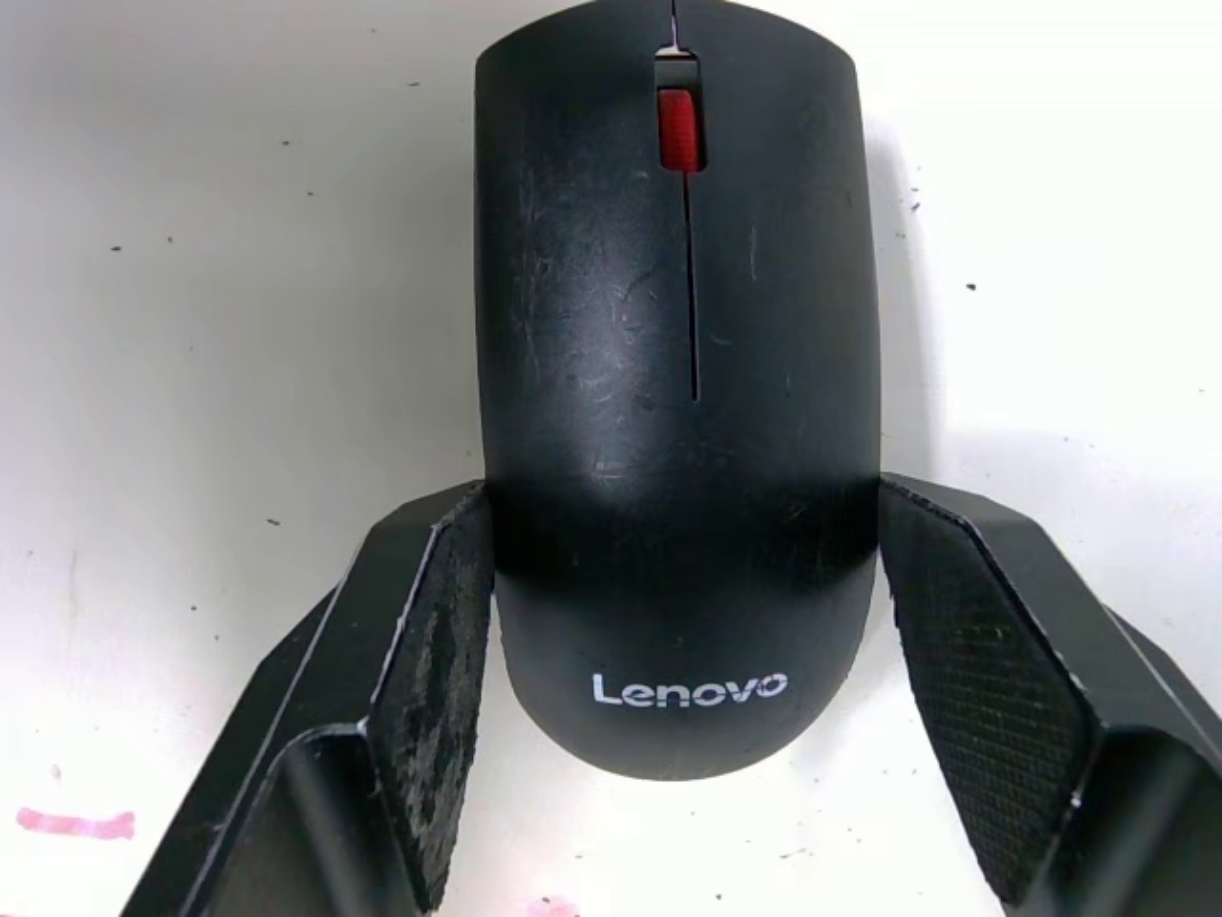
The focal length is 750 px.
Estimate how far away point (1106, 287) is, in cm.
12.7
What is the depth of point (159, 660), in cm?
13.1
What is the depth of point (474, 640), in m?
0.09
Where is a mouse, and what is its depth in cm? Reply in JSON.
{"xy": [676, 300], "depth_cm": 9.5}
